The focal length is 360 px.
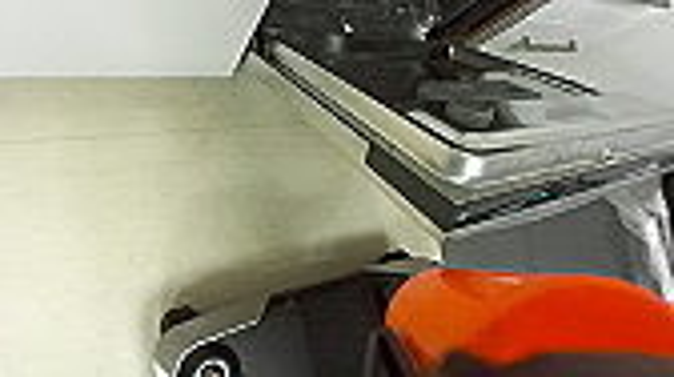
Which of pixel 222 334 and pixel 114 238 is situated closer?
pixel 222 334

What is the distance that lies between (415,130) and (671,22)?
1.080 meters

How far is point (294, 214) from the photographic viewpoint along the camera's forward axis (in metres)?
0.989

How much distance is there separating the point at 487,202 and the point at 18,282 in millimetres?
880

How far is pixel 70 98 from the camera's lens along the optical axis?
2.595 feet

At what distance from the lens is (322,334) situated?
71.9 cm

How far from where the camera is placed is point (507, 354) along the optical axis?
0.285ft

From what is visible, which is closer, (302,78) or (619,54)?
(302,78)

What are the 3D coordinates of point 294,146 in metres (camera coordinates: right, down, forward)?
(-0.118, -0.118, 1.017)

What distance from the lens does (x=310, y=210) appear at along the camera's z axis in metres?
1.013

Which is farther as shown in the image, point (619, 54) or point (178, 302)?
point (619, 54)

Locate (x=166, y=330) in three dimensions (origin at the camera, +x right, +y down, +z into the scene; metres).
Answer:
(-0.340, 0.285, 0.726)

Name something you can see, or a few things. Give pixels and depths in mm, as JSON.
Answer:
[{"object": "orange bowl", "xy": [523, 318], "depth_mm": 92}]

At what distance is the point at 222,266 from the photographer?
0.883 meters

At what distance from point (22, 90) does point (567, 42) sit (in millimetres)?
1383

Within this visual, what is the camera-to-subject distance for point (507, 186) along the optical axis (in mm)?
372

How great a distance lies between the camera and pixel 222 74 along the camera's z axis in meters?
0.850

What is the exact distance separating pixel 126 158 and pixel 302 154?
43.2cm
